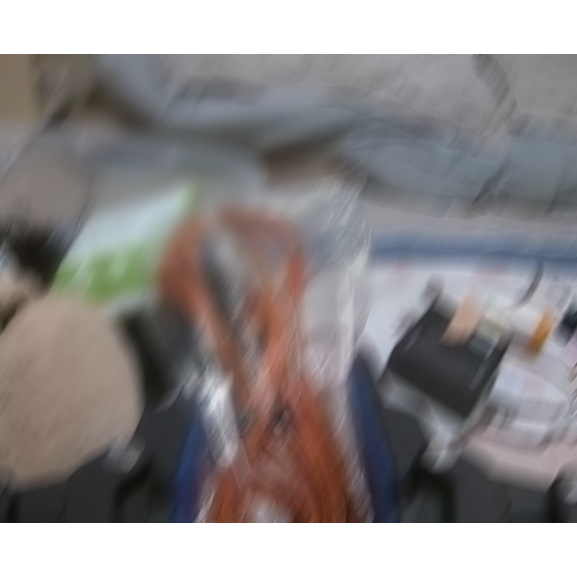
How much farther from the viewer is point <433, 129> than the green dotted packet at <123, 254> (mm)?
468
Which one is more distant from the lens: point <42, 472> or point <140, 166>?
point <140, 166>
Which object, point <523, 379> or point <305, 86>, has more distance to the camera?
point <305, 86>
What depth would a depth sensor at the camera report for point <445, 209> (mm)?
789
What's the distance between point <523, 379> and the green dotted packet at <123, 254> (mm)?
431
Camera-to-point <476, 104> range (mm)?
774
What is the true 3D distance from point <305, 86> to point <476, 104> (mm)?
332
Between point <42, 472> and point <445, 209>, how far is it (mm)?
768
